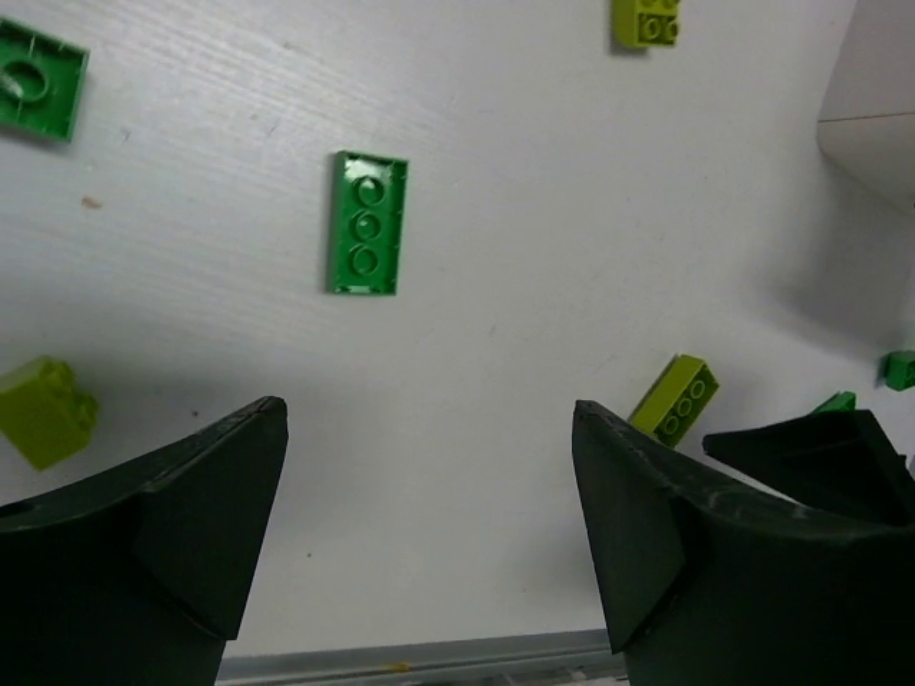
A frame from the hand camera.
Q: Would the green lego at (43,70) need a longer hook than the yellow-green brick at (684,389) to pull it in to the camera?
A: no
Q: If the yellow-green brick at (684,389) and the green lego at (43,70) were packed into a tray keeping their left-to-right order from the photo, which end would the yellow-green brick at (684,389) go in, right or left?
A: right
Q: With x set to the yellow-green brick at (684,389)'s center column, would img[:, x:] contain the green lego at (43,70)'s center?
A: no
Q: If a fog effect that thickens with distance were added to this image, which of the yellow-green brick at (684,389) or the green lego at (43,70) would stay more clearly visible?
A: the green lego
